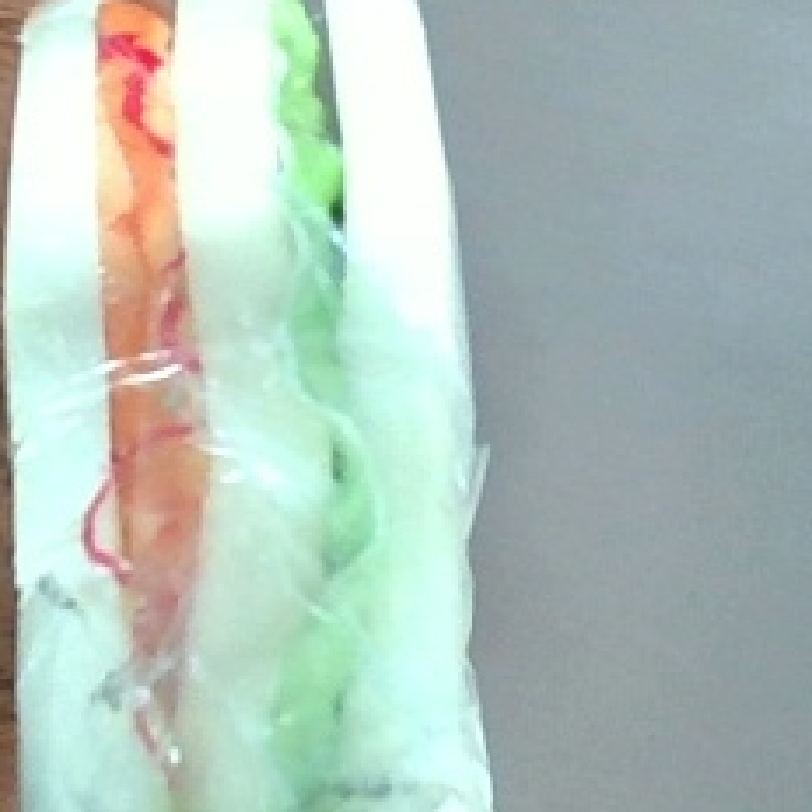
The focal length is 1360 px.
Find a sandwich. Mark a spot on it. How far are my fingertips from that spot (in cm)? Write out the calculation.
Where the fingertips would meet: at (283, 768), depth ≈ 16.3 cm
Sandwich: at (239, 530), depth ≈ 13.0 cm
Ahead = object depth - fingertip depth = 13.0 - 16.3 = -3.3 cm
Right of the fingertips ≈ -0.2 cm
Down from the fingertips ≈ -3.4 cm
Total distance = √(ahead² + right² + down²) = √((-3.3)² + (-0.2)² + (-3.4)²) = 4.7 cm
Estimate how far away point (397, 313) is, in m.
0.14
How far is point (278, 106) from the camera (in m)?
0.15
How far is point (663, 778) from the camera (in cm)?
38.5
